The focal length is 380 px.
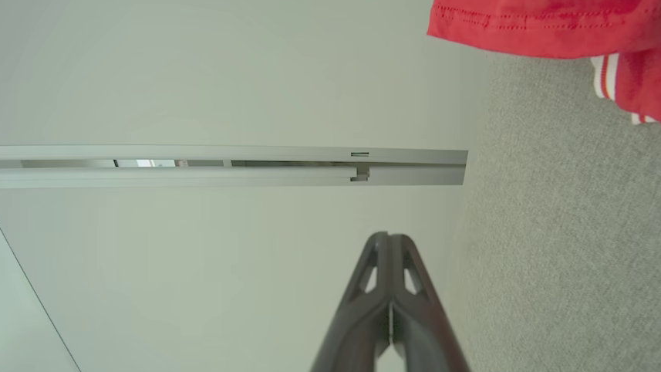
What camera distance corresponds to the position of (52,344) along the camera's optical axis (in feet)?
2.387

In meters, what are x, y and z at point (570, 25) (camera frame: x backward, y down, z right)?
(-0.140, -0.062, 0.091)

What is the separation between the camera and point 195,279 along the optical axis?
0.634m

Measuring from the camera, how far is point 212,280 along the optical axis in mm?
634

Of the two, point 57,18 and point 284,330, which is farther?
point 284,330

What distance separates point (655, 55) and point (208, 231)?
0.571 metres

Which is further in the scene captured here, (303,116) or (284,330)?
(284,330)

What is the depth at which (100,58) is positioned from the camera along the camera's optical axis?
50.5 cm

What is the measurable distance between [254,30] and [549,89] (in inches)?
14.67

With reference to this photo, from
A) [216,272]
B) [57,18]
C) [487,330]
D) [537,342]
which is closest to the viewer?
[537,342]

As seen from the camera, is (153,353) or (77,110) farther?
(153,353)

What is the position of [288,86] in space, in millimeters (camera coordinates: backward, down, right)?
(-518, -127, -53)

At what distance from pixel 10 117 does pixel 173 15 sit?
26.7cm

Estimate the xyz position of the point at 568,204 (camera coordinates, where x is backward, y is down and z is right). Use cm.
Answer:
(-20.1, 1.0, 13.3)

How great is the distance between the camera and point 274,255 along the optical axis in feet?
2.046

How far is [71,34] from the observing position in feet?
1.629

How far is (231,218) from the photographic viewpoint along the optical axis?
23.30 inches

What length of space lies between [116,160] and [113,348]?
1.265 ft

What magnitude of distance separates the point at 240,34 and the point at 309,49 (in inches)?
3.32

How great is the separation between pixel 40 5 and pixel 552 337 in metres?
0.620

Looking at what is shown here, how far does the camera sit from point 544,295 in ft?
0.731

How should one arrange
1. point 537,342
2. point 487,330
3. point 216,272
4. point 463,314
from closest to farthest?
point 537,342
point 487,330
point 463,314
point 216,272

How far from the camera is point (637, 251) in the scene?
149 mm
